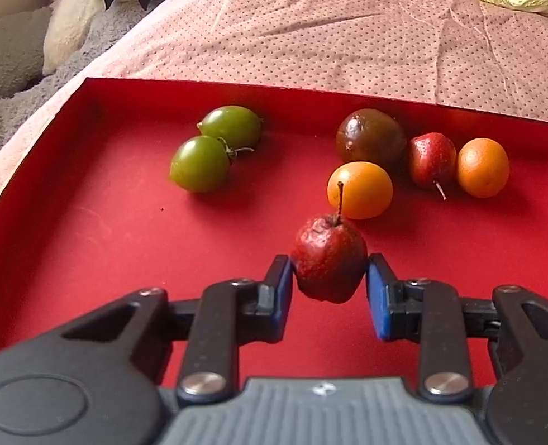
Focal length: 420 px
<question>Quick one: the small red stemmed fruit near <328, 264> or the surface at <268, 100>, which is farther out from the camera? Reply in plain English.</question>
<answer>The surface at <268, 100> is farther.</answer>
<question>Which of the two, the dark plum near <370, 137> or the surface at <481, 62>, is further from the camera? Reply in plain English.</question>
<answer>The surface at <481, 62>.</answer>
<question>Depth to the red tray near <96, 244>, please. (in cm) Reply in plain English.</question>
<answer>Depth: 21.7 cm.</answer>
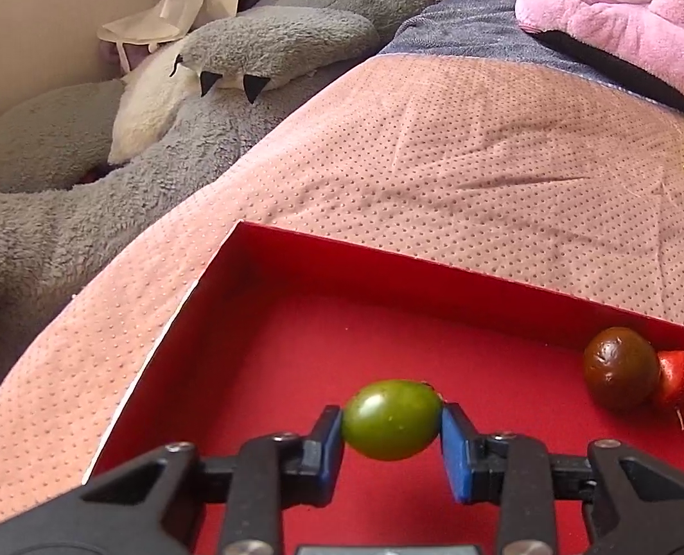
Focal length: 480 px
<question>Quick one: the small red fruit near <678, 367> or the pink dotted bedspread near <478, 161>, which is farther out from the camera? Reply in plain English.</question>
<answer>The pink dotted bedspread is farther.</answer>
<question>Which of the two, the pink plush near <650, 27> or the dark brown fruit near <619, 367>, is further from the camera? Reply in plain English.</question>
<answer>The pink plush.</answer>
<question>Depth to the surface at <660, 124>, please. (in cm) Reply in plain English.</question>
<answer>Depth: 39.4 cm.</answer>
